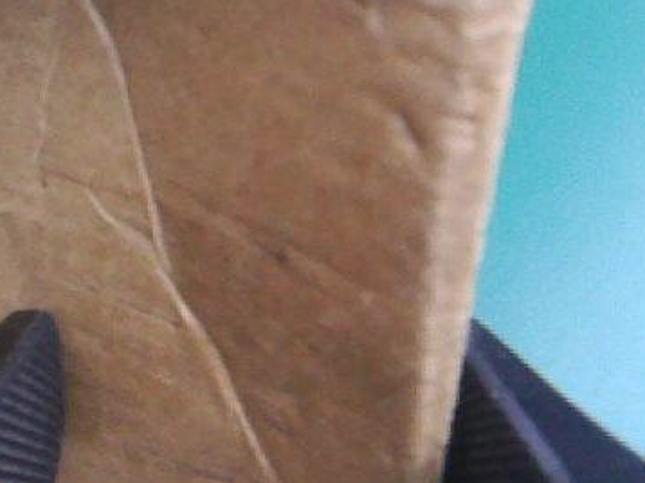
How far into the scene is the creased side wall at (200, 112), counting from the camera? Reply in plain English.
In this image, the depth of the creased side wall at (200, 112) is roughly 10.0 centimetres.
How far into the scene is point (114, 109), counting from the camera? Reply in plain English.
In this image, the depth of point (114, 109) is roughly 10.4 centimetres.
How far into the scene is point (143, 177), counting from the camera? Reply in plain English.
In this image, the depth of point (143, 177) is roughly 10.5 centimetres.
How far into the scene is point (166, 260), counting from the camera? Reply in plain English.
In this image, the depth of point (166, 260) is roughly 11.0 centimetres.
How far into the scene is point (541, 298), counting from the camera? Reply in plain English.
In this image, the depth of point (541, 298) is roughly 28.2 centimetres.
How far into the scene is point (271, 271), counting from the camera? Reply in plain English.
In this image, the depth of point (271, 271) is roughly 10.4 centimetres.
